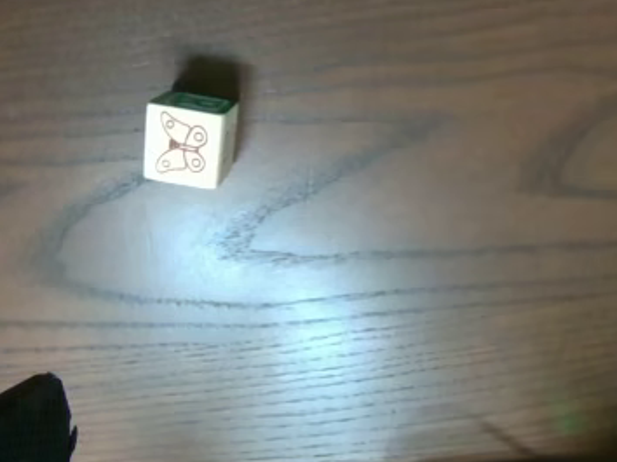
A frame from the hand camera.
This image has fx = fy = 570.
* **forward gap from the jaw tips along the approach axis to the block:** 0.136 m
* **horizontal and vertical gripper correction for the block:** 0.055 m to the left; 0.012 m up
